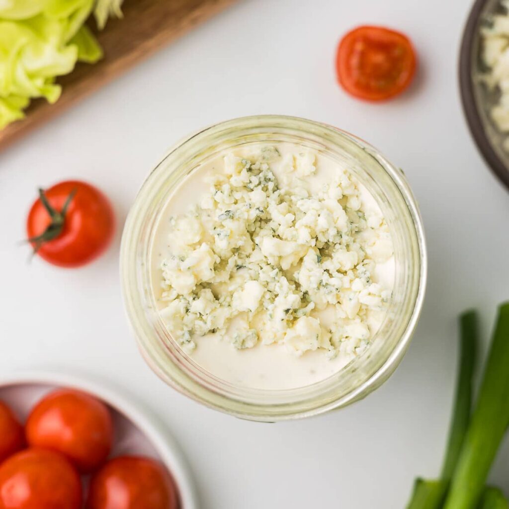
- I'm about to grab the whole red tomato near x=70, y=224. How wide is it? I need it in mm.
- About 29 millimetres.
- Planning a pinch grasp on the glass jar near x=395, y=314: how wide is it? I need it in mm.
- About 90 millimetres.
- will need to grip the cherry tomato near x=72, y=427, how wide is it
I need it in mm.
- About 29 millimetres.
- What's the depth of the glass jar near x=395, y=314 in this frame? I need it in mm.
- About 293 millimetres.
